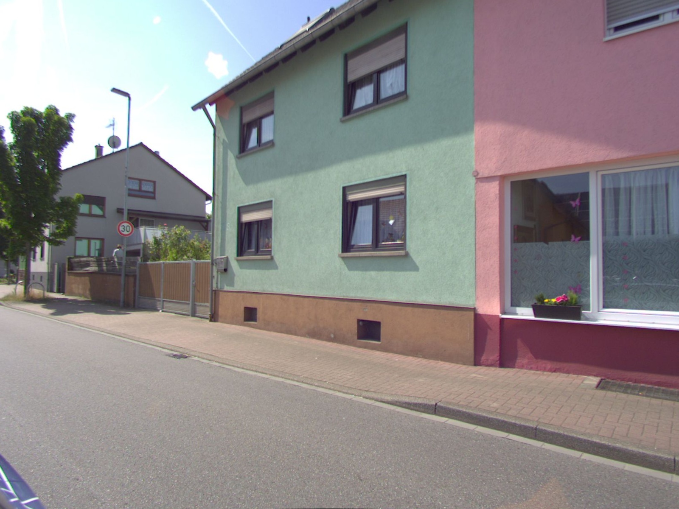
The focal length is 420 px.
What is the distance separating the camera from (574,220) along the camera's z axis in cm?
672

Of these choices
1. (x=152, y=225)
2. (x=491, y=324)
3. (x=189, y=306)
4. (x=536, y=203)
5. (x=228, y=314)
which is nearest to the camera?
(x=491, y=324)

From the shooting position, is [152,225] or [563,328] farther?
[152,225]

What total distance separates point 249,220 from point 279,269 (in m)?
1.81

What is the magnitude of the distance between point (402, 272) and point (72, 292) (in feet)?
65.0

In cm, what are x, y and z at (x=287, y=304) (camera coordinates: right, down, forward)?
(-115, 107, 938)

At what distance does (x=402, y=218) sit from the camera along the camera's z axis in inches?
307

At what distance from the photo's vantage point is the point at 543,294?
5.94 m

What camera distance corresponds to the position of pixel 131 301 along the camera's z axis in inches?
618

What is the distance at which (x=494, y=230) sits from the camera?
6.15 metres

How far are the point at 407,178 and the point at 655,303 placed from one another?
3.85 meters

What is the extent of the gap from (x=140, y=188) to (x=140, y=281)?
53.7 ft

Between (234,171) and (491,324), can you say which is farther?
(234,171)

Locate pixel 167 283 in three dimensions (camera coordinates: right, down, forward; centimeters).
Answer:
(-571, 95, 1398)

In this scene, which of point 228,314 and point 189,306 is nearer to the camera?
point 228,314

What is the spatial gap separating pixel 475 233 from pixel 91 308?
627 inches

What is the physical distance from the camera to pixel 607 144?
5326 millimetres

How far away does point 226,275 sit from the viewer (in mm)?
11291

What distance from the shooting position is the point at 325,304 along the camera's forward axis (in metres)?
8.50

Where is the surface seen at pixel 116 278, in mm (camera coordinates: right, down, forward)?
(-8990, 950, 16864)

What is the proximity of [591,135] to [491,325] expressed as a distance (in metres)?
2.76

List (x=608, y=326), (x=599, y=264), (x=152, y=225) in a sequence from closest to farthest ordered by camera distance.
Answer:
1. (x=608, y=326)
2. (x=599, y=264)
3. (x=152, y=225)

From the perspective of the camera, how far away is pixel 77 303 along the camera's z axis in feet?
59.9
